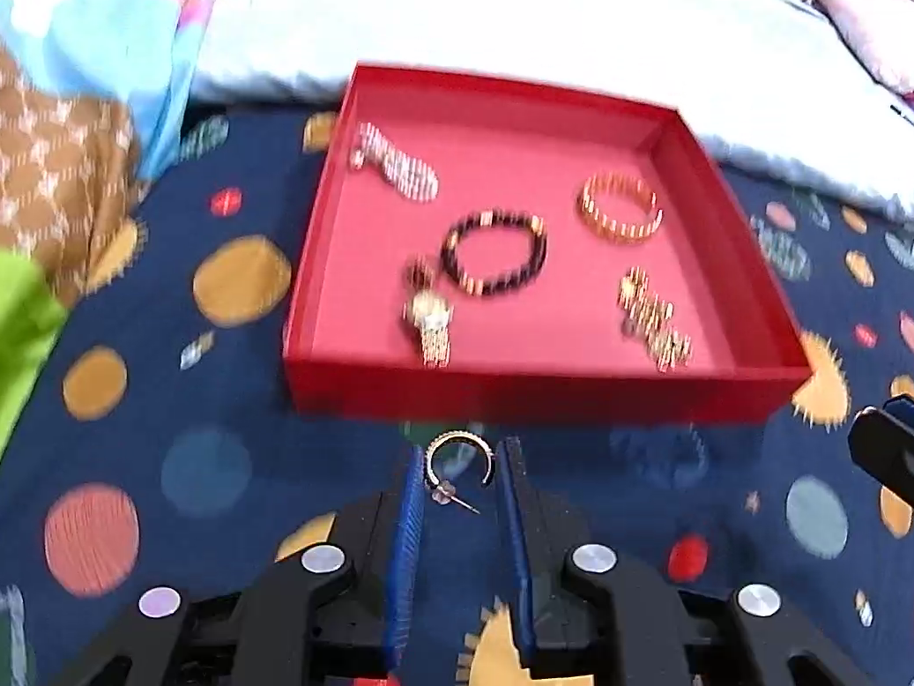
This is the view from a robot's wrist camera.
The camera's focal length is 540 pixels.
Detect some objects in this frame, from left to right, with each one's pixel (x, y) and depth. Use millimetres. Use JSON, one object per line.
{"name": "silver rhinestone hair clip", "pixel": [412, 177], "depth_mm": 329}
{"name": "gold watch", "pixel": [428, 314], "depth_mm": 255}
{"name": "black bead bracelet", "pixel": [534, 225], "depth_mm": 321}
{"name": "red tray", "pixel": [553, 348], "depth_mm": 272}
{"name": "gold bangle", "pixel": [634, 187], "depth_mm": 361}

